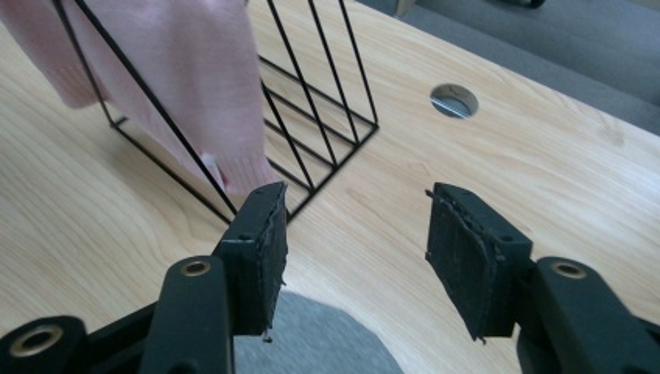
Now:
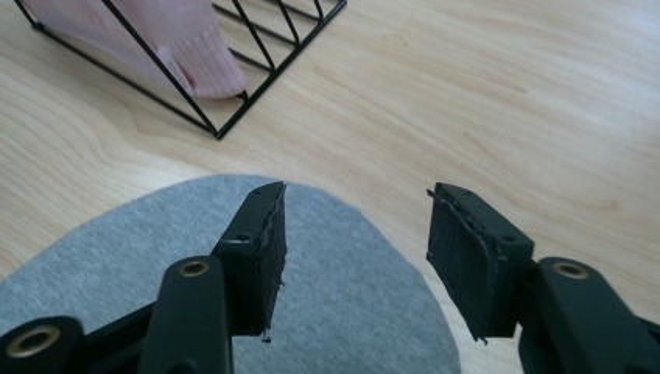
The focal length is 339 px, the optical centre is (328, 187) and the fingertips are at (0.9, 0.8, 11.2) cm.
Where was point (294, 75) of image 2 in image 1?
[330, 195]
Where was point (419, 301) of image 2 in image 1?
out of view
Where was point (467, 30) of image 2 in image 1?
[482, 165]
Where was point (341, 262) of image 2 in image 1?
out of view
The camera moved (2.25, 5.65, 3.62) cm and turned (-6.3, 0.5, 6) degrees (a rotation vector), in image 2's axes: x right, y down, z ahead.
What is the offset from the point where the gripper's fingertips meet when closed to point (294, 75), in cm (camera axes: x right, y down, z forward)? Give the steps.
In image 1: (330, 195)
Lens distortion: small
Without the rotation = (330, 195) rotated by (6.3, -0.5, -6) degrees = (326, 158)
Shift in y = 158 - 75 = 83 px
Pixels from centre = 158 - 187 = -29 px
Depth = (focal length · move down - pixels from centre · move ahead) / shift = (339 · 5.65 - (-29) · 3.62) / 83 = (1915.35 - (-104.98)) / 83 = 2020.33 / 83 = 24.3 cm
Right of the camera = (x - centre x) · depth / focal length = (294 - 328) · 24.3 / 339 = -2.4 cm
Down from the camera = (y - centre y) · depth / focal length = (75 - 187) · 24.3 / 339 = -8.0 cm
Offset = (right, down, depth) - fingertips = (-2.4, -8.0, 24.3) - (0.9, 0.8, 11.2) = (-3.3, -8.8, 13.1) cm
Between the fingers? no
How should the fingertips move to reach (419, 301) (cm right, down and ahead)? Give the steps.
In image 1: out of view, so can't triangulate
Depth ≈ 17.2 cm
Right of the camera = (x - centre x) · depth / focal length = (419 - 328) · 17.2 / 339 = 4.6 cm
Down from the camera = (y - centre y) · depth / focal length = (301 - 187) · 17.2 / 339 = 5.8 cm
Offset = (right, down, depth) - fingertips = (4.6, 5.8, 17.2) - (0.9, 0.8, 11.2) = (3.7, 5.0, 6.0) cm
Between the fingers? no
